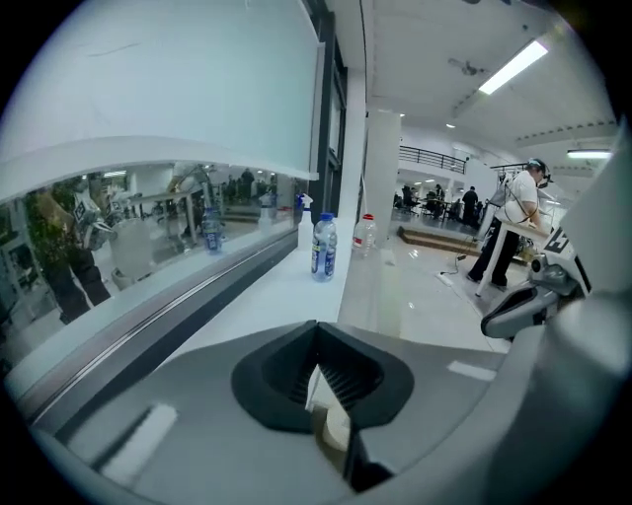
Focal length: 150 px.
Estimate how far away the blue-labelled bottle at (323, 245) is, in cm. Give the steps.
Actual size ≈ 23.9 cm
Endpoints: (322, 281), (325, 213)
Apparent size = √((325 - 322)² + (281 - 213)²) = 68 px
Distance from the camera = focal length × actual size / apparent size = 150 × 23.9 / 68 = 52.7 cm
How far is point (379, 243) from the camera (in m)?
1.972
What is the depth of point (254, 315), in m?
0.363
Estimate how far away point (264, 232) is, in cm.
77.7
